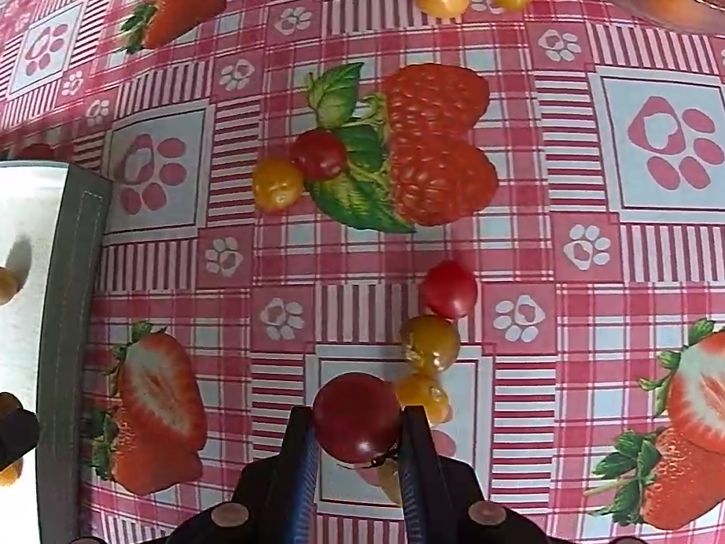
Is the red tomato near <447, 291> nearer the camera than the white tray near <27, 216>, or is it the reverse?
=> The red tomato.
Grasp planning: width of the red tomato near <447, 291> (cm)?
=> 2.1 cm.
How far apart are the white tray near <27, 216> and the red tomato near <447, 291> in real space, point to point (cm)?
=> 25.2 cm.
